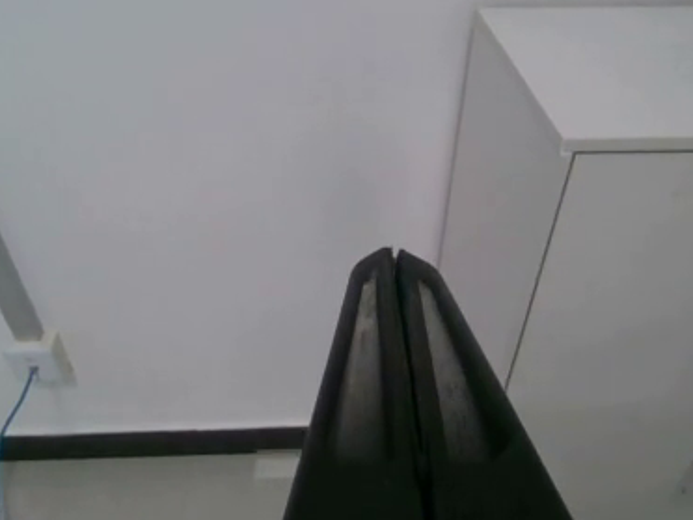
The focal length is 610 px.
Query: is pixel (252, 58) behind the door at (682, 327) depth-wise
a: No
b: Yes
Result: b
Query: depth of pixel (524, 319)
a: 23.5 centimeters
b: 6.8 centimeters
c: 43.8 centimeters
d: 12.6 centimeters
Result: c
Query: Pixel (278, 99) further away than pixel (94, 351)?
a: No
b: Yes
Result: a
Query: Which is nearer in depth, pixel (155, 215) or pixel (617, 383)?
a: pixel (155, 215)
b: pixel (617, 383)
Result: b
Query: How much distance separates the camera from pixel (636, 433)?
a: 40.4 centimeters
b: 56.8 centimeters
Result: b
